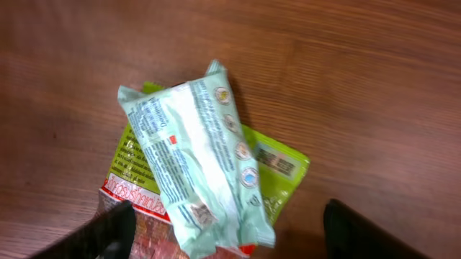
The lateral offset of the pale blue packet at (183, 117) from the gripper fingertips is 3.0cm left.
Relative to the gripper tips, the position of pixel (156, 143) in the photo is higher.
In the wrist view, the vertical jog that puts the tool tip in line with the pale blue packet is 1.4cm up.
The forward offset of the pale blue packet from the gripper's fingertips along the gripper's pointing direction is 6.7cm.
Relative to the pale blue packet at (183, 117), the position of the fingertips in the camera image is lower.
